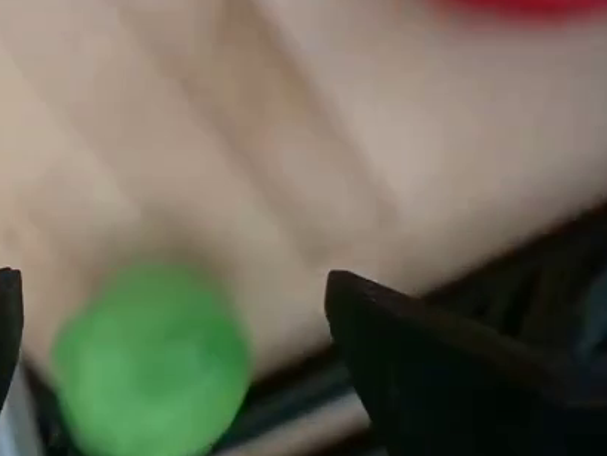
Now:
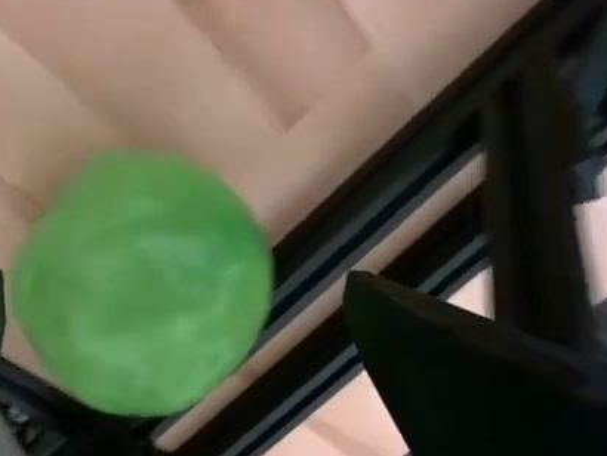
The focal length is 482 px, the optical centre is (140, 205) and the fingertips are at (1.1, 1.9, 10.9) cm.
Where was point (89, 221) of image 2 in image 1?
[115, 313]
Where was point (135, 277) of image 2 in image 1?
[138, 365]
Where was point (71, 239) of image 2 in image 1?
[101, 323]
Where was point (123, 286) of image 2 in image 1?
[126, 367]
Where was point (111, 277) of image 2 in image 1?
[122, 361]
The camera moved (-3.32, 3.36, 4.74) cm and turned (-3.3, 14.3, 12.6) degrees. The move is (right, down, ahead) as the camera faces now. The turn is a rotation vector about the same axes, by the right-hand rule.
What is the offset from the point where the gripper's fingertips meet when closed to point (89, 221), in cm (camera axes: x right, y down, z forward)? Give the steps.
In image 1: (115, 313)
Lens distortion: small
With the camera's turn undone = (115, 313) rotated by (3.3, -14.3, -12.6) degrees = (15, 304)
Disparity in y = 304 − 221 = 83 px
Pixels from centre = 304 − 205 = 99 px
Depth = (focal length × move down − pixels from centre × move ahead) / disparity = (482 × 3.36 − 99 × 4.74) / 83 = (1619.52 − 469.26) / 83 = 1150.26 / 83 = 13.9 cm
Right of the camera = (x − centre x) × depth / focal length = (89 − 140) × 13.9 / 482 = -1.5 cm
Down from the camera = (y − centre y) × depth / focal length = (221 − 205) × 13.9 / 482 = 0.5 cm
Offset = (right, down, depth) − fingertips = (-1.5, 0.5, 13.9) − (1.1, 1.9, 10.9) = (-2.6, -1.4, 3.0) cm
Would closing now pinch that exact spot? no
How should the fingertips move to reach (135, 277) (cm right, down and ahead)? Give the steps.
In image 1: (138, 365)
Lens distortion: small
With the camera's turn undone = (138, 365) rotated by (3.3, -14.3, -12.6) degrees = (50, 348)
Disparity in x = 50 − 135 = -85 px
Pixels from centre = 50 − 140 = -90 px
Depth = (focal length × move right − pixels from centre × move ahead) / disparity = (482 × (-3.32) − (-90) × 4.74) / (-85) = (-1600.24 − (-426.6)) / (-85) = -1173.64 / (-85) = 13.8 cm
Right of the camera = (x − centre x) × depth / focal length = (135 − 140) × 13.8 / 482 = -0.1 cm
Down from the camera = (y − centre y) × depth / focal length = (277 − 205) × 13.8 / 482 = 2.1 cm
Offset = (right, down, depth) − fingertips = (-0.1, 2.1, 13.8) − (1.1, 1.9, 10.9) = (-1.2, 0.2, 2.9) cm
Would closing now pinch that exact spot? no
